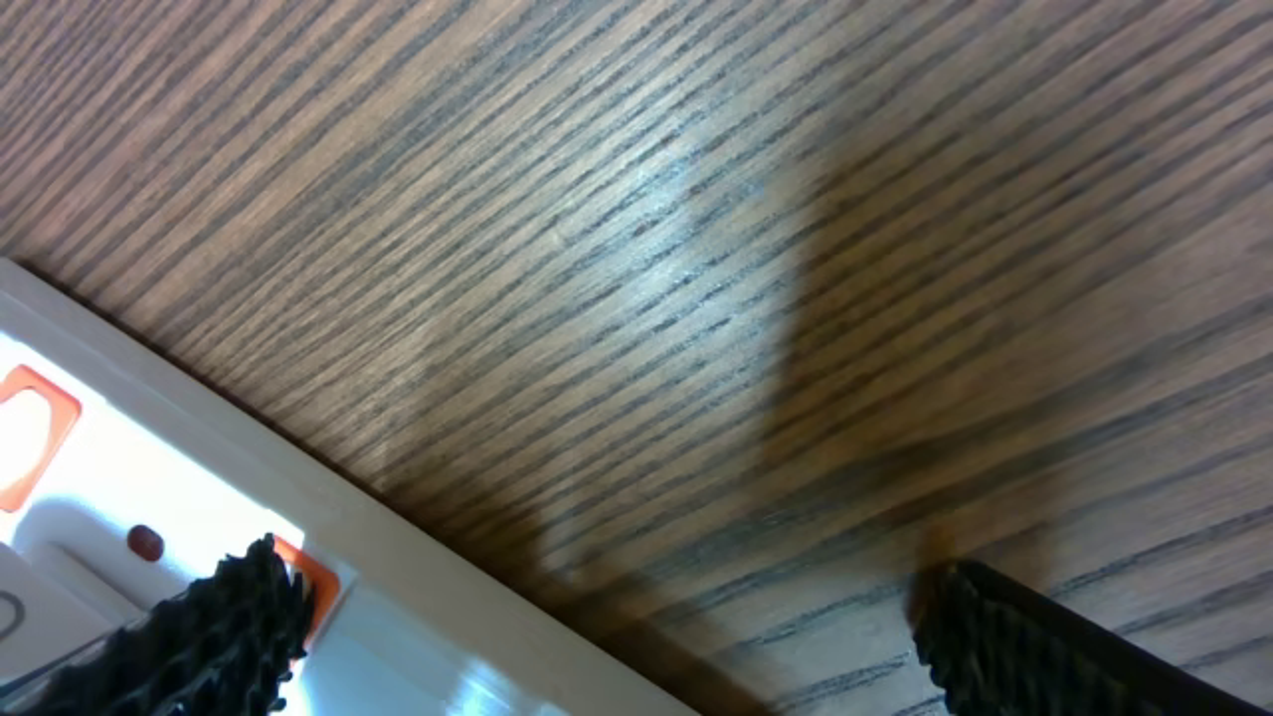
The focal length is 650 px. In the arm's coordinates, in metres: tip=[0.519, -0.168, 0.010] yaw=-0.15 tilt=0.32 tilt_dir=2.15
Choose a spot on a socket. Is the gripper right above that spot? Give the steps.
Socket: pixel (180, 506)
Where the gripper would land: (648, 546)
Gap right in the picture ≈ -0.074 m
Gap up in the picture ≈ 0.007 m
Picture right, in the arm's axes = (cos(yaw), sin(yaw)) = (cos(-0.15), sin(-0.15)) = (0.989, -0.149)
Picture up, in the arm's axes = (-sin(yaw), cos(yaw)) = (0.149, 0.989)
Move = gap right · picture right + gap up · picture up = -0.074 · (0.989, -0.149) + 0.007 · (0.149, 0.989) = (-0.072, 0.018) m
New position = tip + move = (0.519, -0.168) + (-0.072, 0.018) = (0.447, -0.150) m
Distance to move = √((-0.072)² + 0.018²) = 0.074 m
Lined up (within 0.02 m)? 0.074 ≥ 0.02, so no
